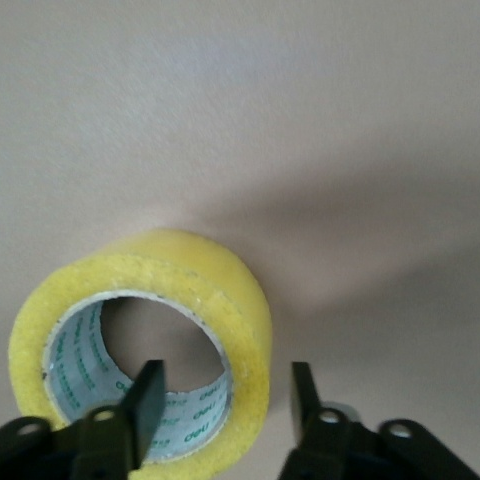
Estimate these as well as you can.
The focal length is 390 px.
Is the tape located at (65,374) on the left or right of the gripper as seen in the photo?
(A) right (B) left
(B)

